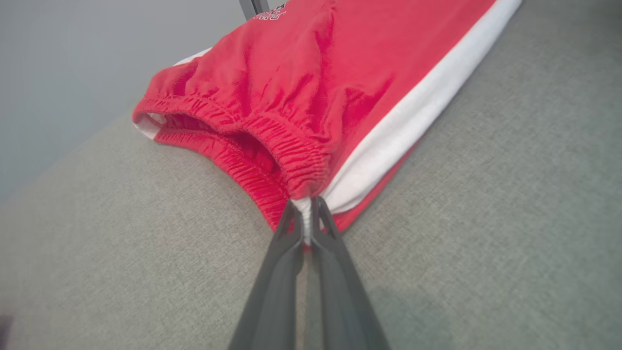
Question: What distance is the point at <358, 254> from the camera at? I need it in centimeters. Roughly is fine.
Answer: I'd say 12 cm.

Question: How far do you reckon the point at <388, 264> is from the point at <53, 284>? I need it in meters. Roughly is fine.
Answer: Straight line: 0.20 m.

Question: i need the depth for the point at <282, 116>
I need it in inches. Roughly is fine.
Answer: It's roughly 5 in from the lens.

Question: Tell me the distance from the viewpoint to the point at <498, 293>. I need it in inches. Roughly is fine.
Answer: Depth: 4 in.

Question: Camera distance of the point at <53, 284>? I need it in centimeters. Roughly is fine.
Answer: The depth is 14 cm.

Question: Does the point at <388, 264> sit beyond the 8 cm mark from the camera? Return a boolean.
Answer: true

